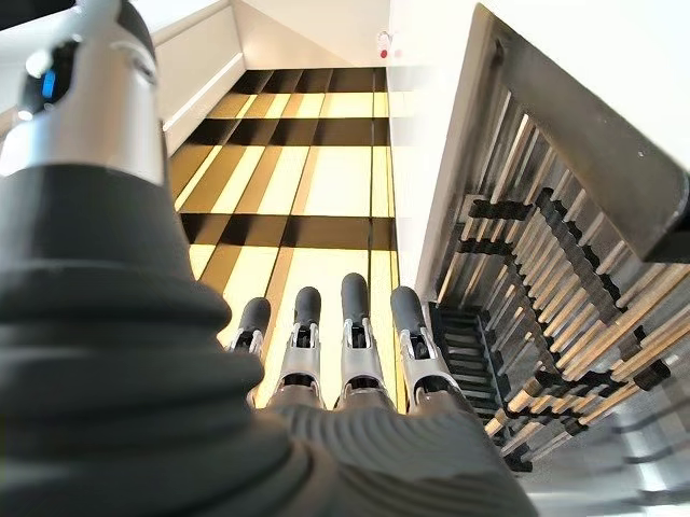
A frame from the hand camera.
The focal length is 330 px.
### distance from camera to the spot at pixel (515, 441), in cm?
30.8

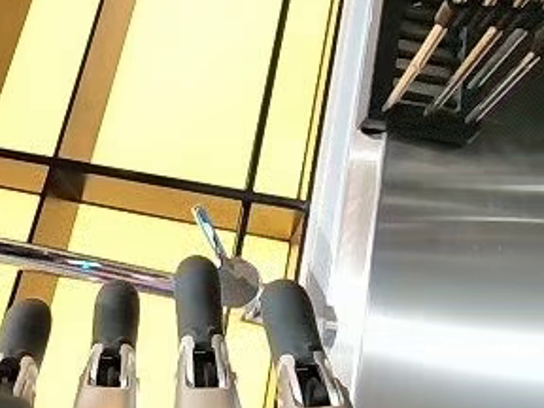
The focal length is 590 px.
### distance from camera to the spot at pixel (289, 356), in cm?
12.4

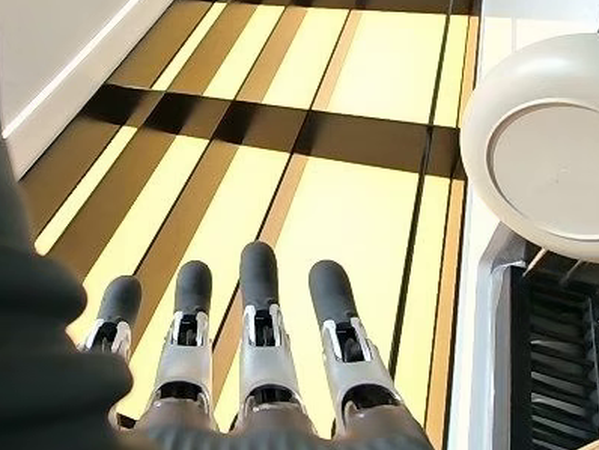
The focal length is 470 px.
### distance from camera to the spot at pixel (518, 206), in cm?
42.8

